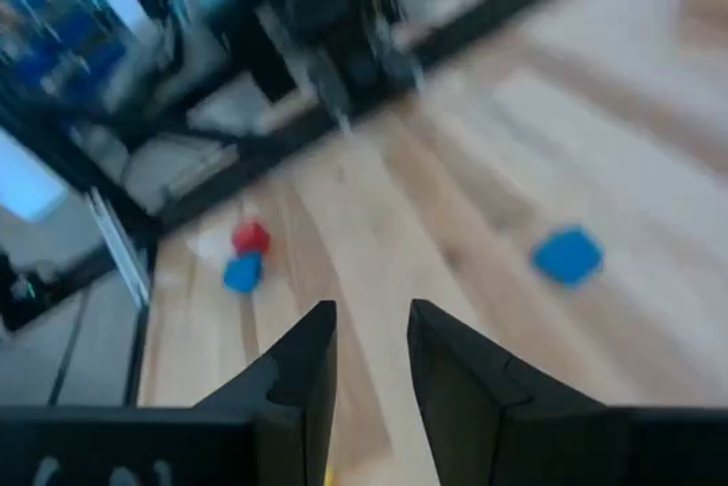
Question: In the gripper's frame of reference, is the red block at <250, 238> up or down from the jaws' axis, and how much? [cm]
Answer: 10.1 down

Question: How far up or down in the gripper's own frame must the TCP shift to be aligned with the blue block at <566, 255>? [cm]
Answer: 5.2 down

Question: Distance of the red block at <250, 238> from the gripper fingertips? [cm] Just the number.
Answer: 37.4

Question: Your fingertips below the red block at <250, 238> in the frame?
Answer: yes

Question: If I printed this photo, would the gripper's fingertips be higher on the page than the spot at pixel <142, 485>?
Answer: yes

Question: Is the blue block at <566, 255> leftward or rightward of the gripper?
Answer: right

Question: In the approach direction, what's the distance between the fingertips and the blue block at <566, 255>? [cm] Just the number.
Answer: 17.3

